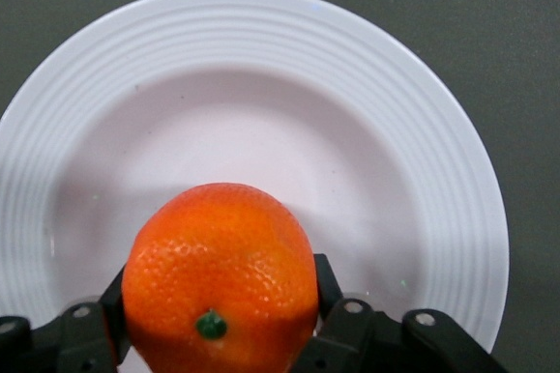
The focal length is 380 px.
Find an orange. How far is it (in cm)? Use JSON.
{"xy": [220, 275], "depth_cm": 11.0}
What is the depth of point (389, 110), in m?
0.15
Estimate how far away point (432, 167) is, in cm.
14.9
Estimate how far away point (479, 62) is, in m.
0.16
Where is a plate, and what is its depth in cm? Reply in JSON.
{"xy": [56, 122], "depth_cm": 15.7}
